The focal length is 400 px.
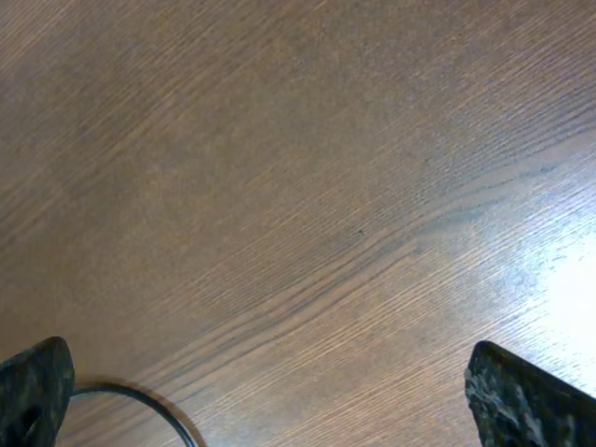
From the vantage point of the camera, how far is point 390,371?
29.6 centimetres

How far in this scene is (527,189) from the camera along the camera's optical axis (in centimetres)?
27.1

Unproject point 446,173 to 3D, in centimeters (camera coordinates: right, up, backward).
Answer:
(9.7, 3.3, -27.2)

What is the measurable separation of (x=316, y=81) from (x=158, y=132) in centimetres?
11.5

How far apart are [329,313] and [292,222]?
7.1 centimetres

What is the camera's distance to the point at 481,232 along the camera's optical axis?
277mm

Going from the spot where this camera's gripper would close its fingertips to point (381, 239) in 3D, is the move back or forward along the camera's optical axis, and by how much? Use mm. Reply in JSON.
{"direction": "forward", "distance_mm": 187}

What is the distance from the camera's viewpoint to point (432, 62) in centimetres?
26.2

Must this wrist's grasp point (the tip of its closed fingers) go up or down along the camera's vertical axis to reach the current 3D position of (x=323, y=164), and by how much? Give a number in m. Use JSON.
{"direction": "up", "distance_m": 0.074}

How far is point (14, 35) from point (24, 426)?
30.3cm

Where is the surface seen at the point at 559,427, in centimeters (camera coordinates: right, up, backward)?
(4.3, -3.4, -7.0)

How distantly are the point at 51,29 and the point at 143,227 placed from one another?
0.155 meters

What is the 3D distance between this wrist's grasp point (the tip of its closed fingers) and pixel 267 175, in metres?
0.197

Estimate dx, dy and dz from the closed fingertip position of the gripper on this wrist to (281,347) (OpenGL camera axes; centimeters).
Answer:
(-0.5, -5.7, -20.4)

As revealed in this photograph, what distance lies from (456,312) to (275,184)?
153 mm

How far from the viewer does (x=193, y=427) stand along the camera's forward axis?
0.314 metres

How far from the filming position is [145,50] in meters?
0.270

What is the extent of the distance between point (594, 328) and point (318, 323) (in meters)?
0.184

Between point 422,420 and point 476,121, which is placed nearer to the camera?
point 476,121

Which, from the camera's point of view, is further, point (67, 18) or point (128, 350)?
point (128, 350)

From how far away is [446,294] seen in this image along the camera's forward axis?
0.935 feet

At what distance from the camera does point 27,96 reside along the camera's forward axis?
0.917ft

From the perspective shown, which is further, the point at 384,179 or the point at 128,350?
the point at 128,350

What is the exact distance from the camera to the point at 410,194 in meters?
0.275

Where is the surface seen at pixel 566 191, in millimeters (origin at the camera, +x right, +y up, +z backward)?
(172, 20, -270)
